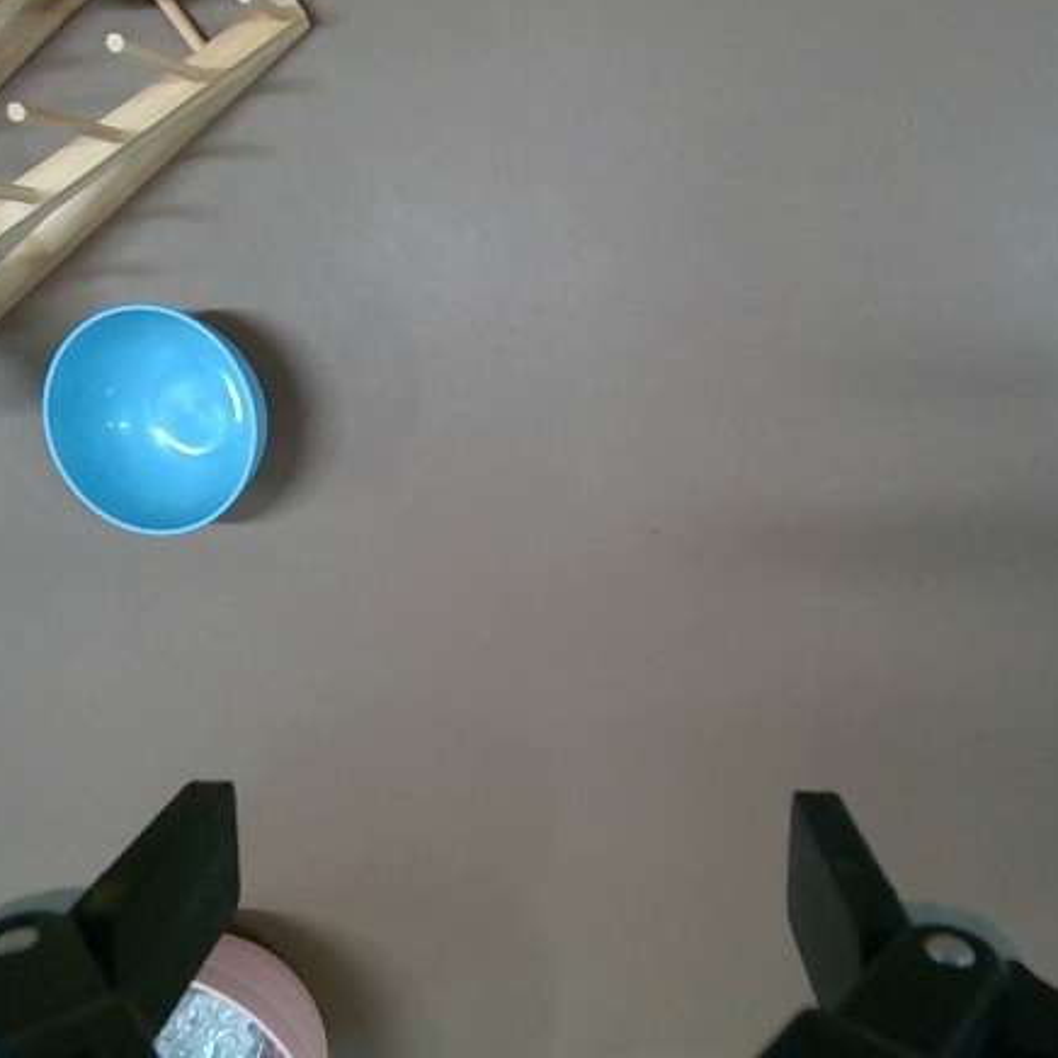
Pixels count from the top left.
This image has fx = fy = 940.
(1) Please work out how wide the blue bowl at <154, 416> is.
Solution: Close to 13.2 centimeters.
(2) In the actual world, the pink bowl at <253, 998> is how far from the blue bowl at <154, 416>?
Solution: About 36.8 centimeters.
(3) What depth does the camera see the pink bowl at <253, 998> at?
Solution: Close to 58.1 centimeters.
